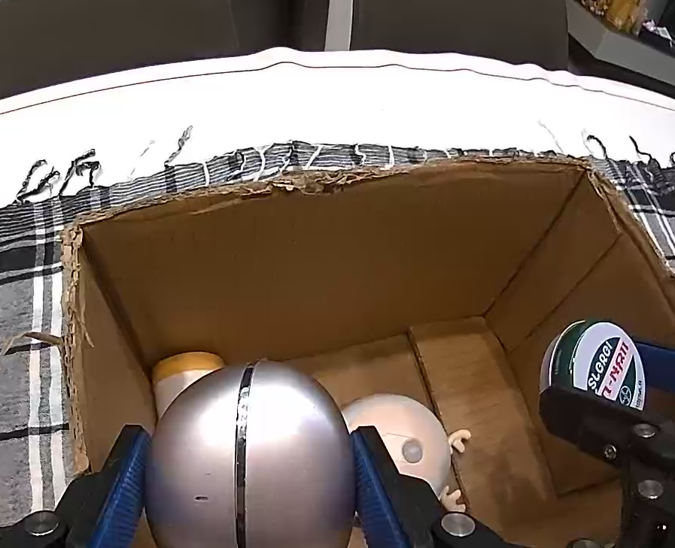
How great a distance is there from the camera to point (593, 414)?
0.126 metres

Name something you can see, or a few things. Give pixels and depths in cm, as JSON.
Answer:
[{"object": "tin", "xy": [597, 366], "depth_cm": 14.8}, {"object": "open cardboard box", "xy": [329, 253], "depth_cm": 19.5}]

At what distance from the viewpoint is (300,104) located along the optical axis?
0.425 metres

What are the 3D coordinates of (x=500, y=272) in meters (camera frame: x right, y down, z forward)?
(0.097, -0.002, 0.262)

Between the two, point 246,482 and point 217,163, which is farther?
point 217,163

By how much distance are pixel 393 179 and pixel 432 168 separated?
17 mm

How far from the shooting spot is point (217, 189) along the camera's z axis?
151mm

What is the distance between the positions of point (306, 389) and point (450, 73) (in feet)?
1.663

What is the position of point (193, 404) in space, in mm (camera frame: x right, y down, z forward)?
(-32, 29, 97)

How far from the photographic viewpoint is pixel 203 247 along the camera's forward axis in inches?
6.46

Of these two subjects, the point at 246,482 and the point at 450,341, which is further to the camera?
the point at 450,341

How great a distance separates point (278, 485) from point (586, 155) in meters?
0.522

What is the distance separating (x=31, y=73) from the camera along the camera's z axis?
40.2 centimetres

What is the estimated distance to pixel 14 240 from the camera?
11.59 inches

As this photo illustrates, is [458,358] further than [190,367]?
Yes

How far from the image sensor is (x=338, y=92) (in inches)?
17.56

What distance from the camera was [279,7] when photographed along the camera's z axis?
1417mm

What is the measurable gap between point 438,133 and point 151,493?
41.4 cm
